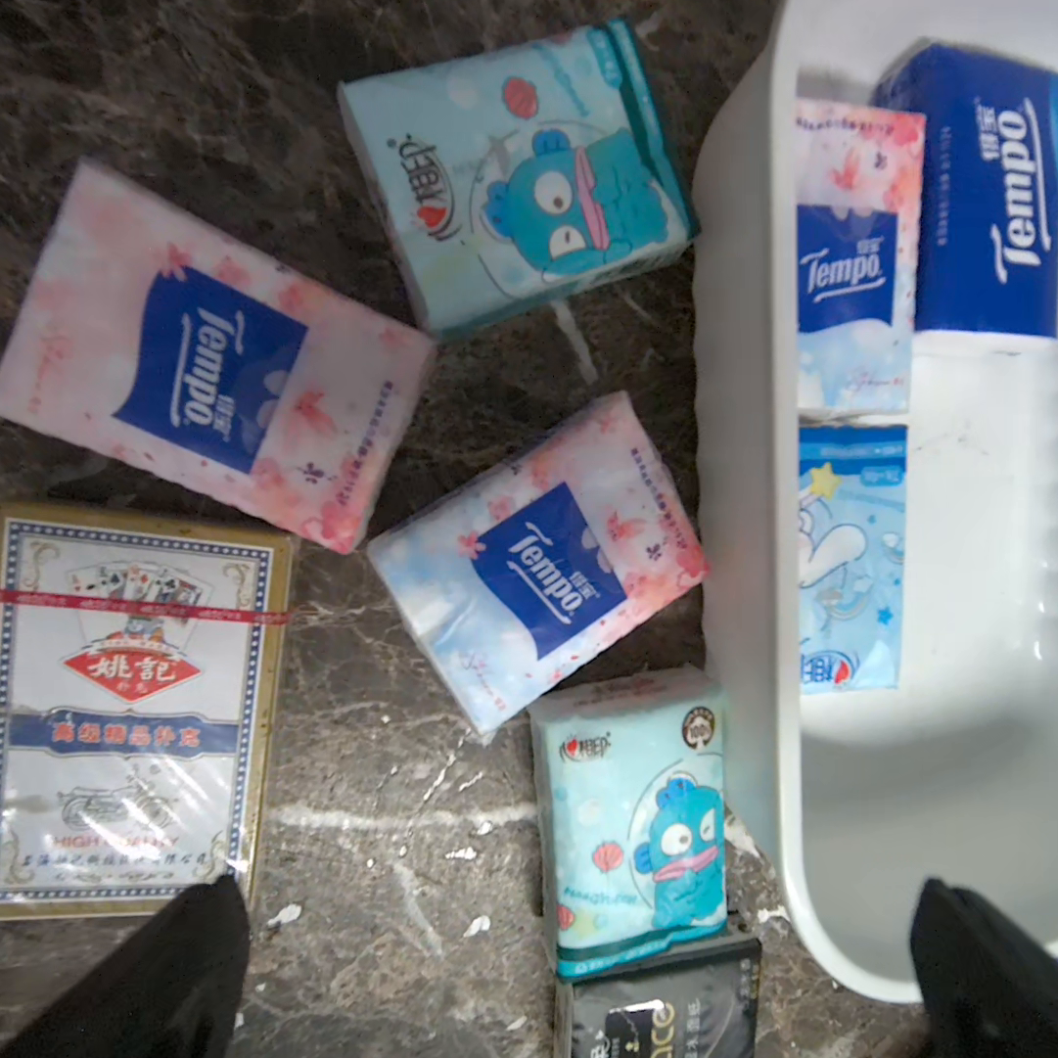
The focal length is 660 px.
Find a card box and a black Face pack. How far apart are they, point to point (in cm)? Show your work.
Card box: pixel (123, 707), depth ≈ 14.9 cm
Black Face pack: pixel (657, 1035), depth ≈ 19.6 cm
Offset across the image ≈ 16.1 cm
Depth offset = 19.6 - 14.9 = 4.7 cm
Straight-line distance = sqrt(offset across the image^2 + depth offset^2) = sqrt(16.1^2 + 4.7^2) = 16.8 cm
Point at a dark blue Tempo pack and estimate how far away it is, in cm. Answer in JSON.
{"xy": [985, 188], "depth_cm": 18.2}
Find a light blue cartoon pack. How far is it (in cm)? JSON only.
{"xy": [852, 555], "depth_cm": 18.4}
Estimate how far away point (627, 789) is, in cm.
17.5
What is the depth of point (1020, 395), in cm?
23.4
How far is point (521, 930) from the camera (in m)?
0.20
